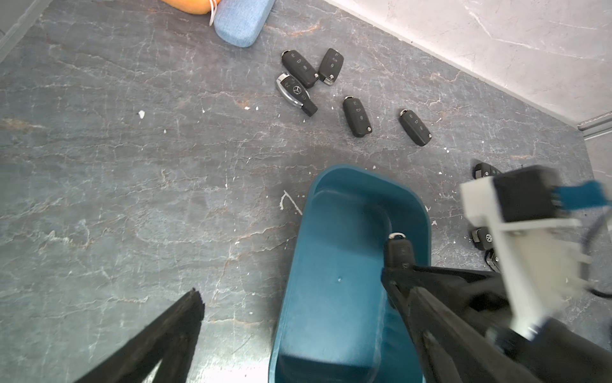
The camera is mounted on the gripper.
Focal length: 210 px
[request] Tell me the distance from the viewpoint to the black car key at <296, 64>. Report lengths in cm.
[reply] 33.8
[request] what sideways move puts the gripper in line with the black car key at <296, 64>? Report lengths in cm. Use signs: + is right.
[reply] -1.4
